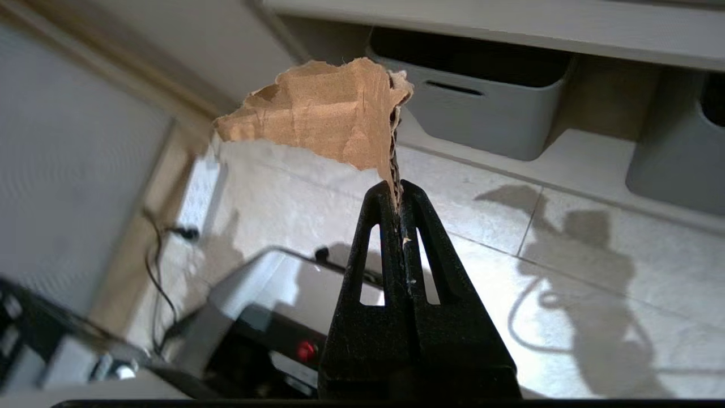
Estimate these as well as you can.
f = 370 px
1. Turned upside down by a half turn, would the image show the white power strip in its right half? Return JSON.
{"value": "yes"}
2. Drag the white power strip horizontally toward the nearest side edge of the frame. Which of its sides is at the back, left or right? Return JSON.
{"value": "right"}
